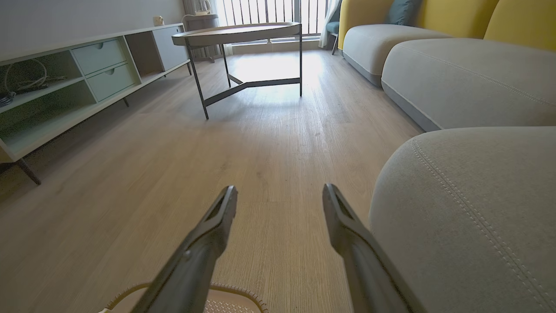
Is the point at (201, 18) nearer to the camera than the point at (445, 149), or the other way round? Answer: The point at (445, 149)
For this image, determine the depth of the point at (514, 214). Answer: 21.6 cm
Need depth of the point at (362, 132) from the camera. Answer: 105.5 cm
The point at (365, 151) is less than 200 cm from camera, true? Reply YES or NO. Answer: YES
The point at (457, 78) and the point at (43, 199): which one is nearer to the camera? Answer: The point at (457, 78)
How far from the point at (201, 18) is the point at (514, 214)? Answer: 311.8 cm
